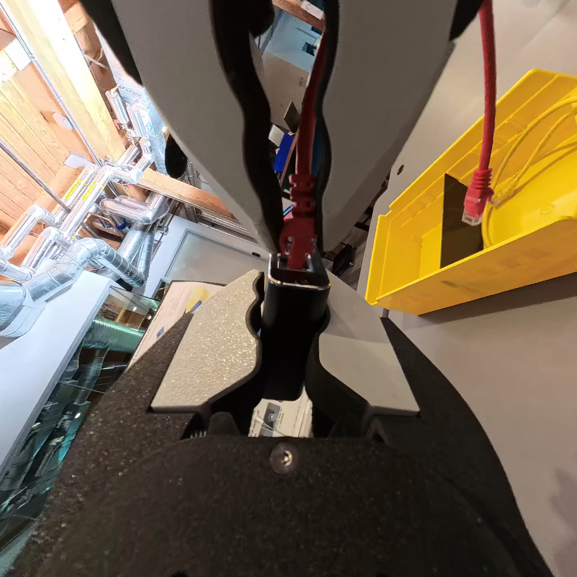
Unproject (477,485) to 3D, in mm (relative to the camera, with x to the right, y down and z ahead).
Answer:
(38, 40, 49)

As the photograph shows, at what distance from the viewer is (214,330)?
0.086 m

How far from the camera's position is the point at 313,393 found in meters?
0.074

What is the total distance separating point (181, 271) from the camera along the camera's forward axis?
4.096 meters

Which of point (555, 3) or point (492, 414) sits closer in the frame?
point (492, 414)

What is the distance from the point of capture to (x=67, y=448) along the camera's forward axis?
3453 millimetres

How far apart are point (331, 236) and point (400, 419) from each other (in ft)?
0.178

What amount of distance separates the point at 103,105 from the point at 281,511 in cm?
335.9

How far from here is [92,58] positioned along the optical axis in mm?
2480

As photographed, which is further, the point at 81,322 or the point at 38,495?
the point at 38,495

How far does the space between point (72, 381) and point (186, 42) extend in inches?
161.46

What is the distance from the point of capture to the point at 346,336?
0.084 m

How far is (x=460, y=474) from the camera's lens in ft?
0.167

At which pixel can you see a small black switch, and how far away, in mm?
[295, 306], 82 mm

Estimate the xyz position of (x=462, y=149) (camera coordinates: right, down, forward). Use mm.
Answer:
(254, -204, 354)

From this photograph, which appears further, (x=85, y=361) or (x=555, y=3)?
(x=85, y=361)

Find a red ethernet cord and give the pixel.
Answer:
[301, 231]

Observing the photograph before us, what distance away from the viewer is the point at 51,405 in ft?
9.259

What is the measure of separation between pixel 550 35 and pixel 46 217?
130.61 inches

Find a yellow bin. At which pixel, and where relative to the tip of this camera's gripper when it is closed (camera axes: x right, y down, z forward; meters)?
[468,281], offset (0.225, -0.001, 0.158)
